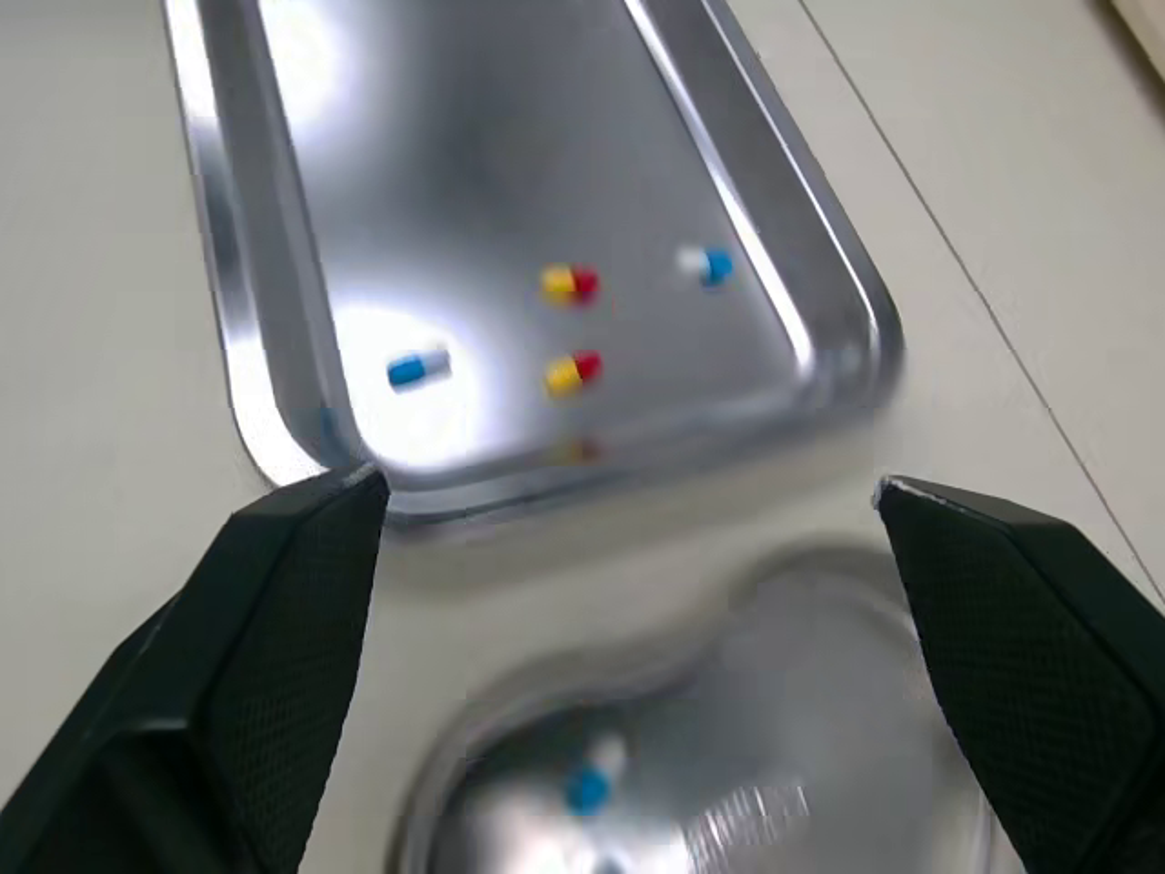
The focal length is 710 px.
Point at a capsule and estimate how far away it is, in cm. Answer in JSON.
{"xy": [414, 368], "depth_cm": 21.4}
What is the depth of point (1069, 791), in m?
0.07
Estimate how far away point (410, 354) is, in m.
0.22
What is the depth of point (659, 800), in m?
0.18
